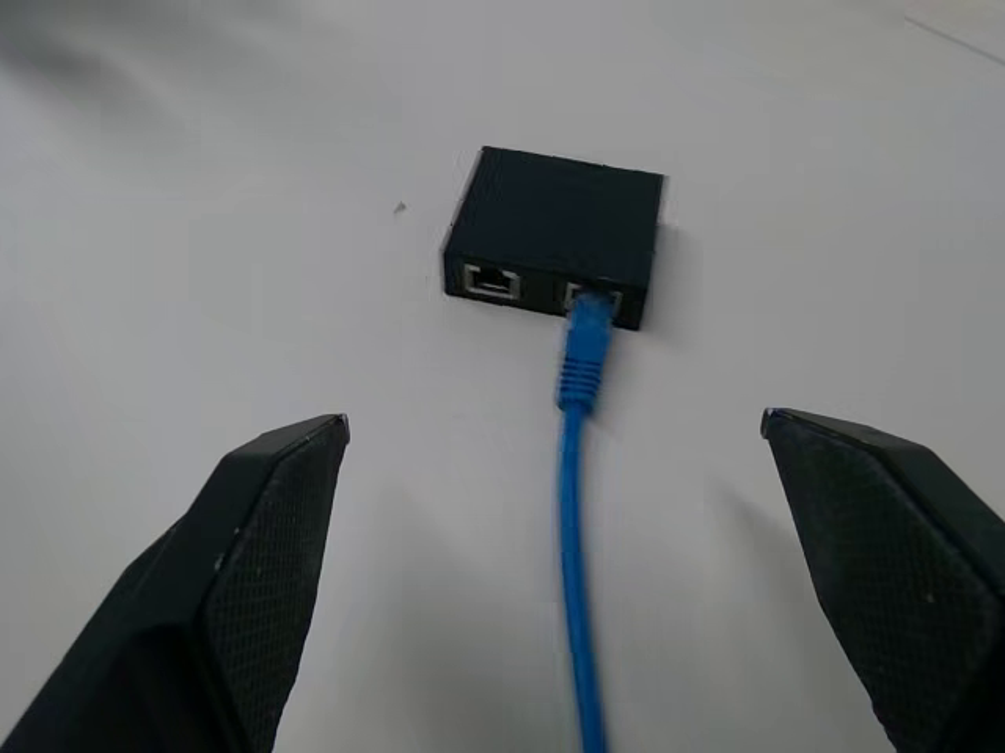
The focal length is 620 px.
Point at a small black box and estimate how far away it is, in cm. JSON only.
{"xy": [545, 228], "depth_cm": 16.3}
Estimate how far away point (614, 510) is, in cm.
13.9
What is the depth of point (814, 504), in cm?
8.7
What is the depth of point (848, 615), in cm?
7.8
